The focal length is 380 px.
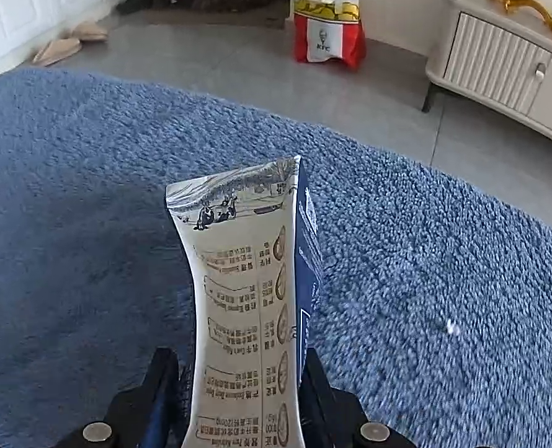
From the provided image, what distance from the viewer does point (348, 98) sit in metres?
1.16

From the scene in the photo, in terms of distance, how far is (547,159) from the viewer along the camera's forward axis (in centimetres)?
104.9

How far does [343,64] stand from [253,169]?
133.8cm

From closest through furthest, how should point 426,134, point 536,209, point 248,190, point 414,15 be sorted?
point 248,190 → point 536,209 → point 426,134 → point 414,15

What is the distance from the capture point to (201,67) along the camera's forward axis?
1.29 meters

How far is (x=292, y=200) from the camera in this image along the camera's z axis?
126 mm

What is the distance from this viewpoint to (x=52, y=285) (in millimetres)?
146

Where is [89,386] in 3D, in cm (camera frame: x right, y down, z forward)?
(-6.7, 5.9, 11.8)

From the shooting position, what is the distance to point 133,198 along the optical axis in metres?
0.18

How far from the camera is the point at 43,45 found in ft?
5.06

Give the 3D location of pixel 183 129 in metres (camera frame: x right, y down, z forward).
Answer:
(-0.052, -0.056, 0.214)

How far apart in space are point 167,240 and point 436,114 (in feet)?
3.89

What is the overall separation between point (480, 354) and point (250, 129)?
0.539ft

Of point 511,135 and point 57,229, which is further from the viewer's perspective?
point 511,135

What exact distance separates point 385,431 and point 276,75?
1294 mm

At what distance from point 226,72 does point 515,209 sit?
123.4 cm

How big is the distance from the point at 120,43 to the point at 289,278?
69.97 inches

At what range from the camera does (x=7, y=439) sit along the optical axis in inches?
3.93

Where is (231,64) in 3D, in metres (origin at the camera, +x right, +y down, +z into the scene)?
(-0.150, -0.581, 1.300)

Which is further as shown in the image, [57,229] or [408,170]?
[408,170]

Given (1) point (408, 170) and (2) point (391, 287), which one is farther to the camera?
(1) point (408, 170)

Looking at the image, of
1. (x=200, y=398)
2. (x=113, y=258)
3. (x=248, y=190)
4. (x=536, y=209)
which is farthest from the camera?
(x=536, y=209)

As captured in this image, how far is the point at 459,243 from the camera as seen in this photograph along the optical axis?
0.17 meters
